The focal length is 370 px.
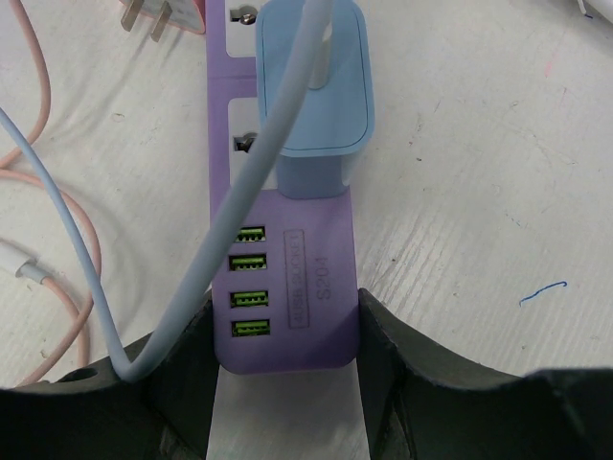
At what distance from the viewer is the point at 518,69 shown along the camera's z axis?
17.2 centimetres

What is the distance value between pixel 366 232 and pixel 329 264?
0.130 feet

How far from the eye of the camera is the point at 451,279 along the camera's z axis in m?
0.159

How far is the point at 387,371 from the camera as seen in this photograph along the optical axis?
0.090 metres

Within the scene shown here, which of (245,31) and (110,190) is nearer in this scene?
(245,31)

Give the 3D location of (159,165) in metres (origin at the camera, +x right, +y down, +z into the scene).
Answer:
(-0.065, -0.029, 0.156)

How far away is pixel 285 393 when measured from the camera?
5.86 inches

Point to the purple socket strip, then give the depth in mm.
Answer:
[292, 287], 123 mm

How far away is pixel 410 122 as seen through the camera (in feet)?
0.544

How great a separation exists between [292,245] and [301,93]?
0.179 feet

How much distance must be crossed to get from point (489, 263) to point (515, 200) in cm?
3.1

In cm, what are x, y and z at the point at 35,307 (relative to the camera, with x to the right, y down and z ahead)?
(-11.0, 2.9, 14.7)

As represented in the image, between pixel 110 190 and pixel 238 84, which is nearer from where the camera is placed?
pixel 238 84

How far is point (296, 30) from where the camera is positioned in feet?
0.290

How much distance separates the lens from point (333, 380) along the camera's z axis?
15.0 centimetres

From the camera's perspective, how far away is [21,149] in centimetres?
15.2

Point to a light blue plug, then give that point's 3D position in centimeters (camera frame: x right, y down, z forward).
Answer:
[321,86], at (0.2, -3.4, 8.7)

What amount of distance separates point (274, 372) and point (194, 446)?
3.1cm

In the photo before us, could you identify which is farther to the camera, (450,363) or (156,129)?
(156,129)
